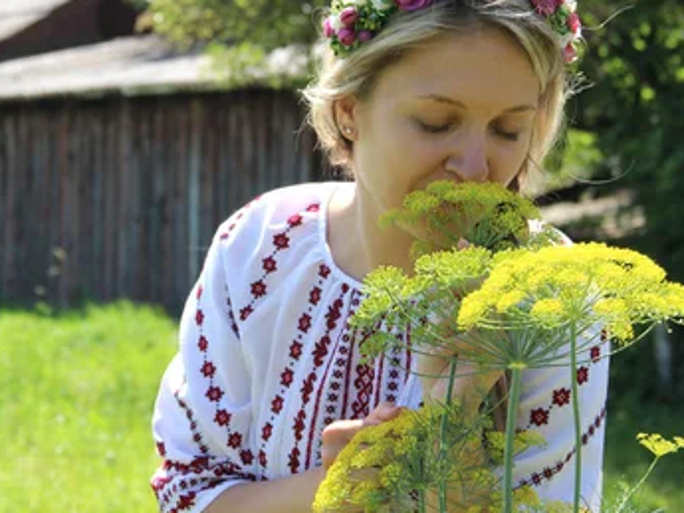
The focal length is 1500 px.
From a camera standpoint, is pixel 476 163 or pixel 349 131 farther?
pixel 349 131

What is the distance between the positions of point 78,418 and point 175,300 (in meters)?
7.22

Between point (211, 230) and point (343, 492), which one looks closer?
point (343, 492)

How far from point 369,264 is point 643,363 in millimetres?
8995

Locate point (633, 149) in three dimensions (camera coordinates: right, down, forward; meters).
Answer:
(1.98, -0.73, 10.30)

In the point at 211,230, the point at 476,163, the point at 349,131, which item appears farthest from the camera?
the point at 211,230

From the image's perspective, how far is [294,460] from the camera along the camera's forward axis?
8.03ft

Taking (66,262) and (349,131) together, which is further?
(66,262)

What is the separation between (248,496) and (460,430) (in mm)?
720

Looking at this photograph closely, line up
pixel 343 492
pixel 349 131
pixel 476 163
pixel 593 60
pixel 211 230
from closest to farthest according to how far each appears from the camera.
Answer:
pixel 343 492 → pixel 476 163 → pixel 349 131 → pixel 593 60 → pixel 211 230

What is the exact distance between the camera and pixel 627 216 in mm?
10807

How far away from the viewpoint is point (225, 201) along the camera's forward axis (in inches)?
645

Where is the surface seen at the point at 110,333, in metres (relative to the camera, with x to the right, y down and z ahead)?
(-2.12, 0.71, 13.60)

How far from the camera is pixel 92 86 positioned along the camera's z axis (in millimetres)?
16654

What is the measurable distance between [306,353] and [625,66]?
8420 millimetres

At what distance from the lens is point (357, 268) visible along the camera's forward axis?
8.22 feet

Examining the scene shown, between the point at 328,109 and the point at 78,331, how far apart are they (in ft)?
38.2

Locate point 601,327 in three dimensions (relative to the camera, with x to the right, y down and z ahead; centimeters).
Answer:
(26, 7, 152)

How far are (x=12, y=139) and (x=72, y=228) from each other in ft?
5.53

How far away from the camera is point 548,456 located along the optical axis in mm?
2261

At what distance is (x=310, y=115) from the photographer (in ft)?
8.46

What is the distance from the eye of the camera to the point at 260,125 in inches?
623

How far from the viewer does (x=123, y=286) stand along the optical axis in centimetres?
1757
